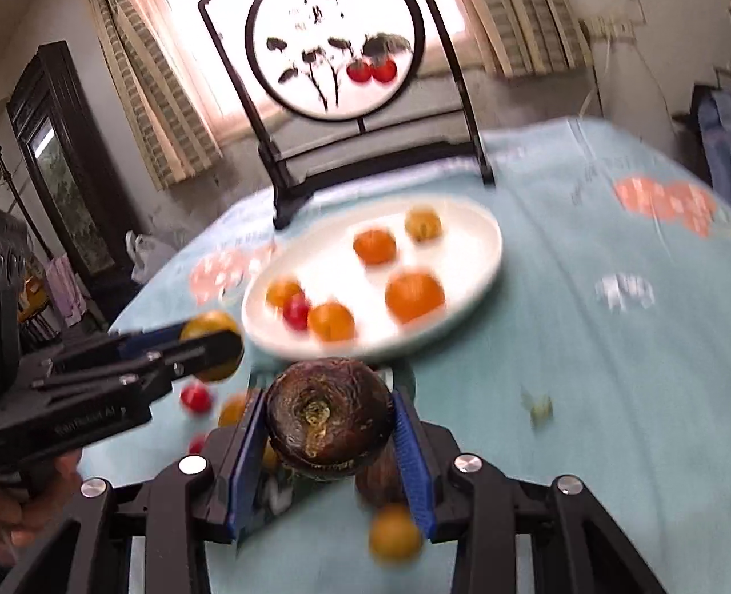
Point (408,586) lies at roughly 5in from the camera.
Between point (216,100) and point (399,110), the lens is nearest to point (399,110).
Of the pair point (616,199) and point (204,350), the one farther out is point (616,199).
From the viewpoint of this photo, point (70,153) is 42in away.
